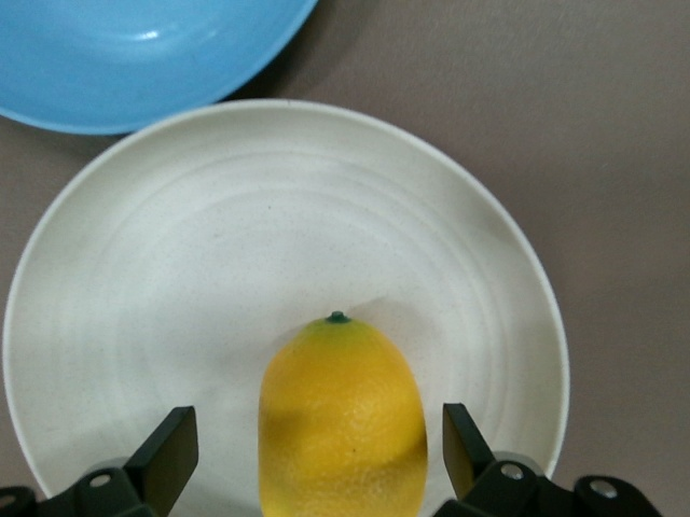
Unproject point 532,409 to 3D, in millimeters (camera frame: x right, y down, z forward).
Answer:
(72, 59, 163)

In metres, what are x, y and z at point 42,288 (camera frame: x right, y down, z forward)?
(-0.114, 0.010, 0.154)

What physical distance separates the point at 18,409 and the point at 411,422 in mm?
148

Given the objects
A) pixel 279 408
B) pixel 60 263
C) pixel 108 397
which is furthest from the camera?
pixel 108 397

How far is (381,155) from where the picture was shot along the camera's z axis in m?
0.150

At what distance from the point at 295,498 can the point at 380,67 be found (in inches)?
6.19

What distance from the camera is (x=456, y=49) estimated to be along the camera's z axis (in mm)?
164

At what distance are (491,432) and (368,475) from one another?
0.075 m

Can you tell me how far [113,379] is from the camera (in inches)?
6.94

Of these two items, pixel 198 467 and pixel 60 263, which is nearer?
pixel 60 263

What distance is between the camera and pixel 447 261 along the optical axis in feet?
0.533

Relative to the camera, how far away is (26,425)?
0.525ft

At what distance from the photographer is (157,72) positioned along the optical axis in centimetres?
15.6

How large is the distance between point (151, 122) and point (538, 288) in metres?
0.149

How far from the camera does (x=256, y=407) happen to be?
0.184 m

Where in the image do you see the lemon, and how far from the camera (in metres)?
(342, 420), 0.125 metres

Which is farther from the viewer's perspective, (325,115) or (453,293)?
(453,293)

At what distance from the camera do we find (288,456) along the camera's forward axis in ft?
0.416
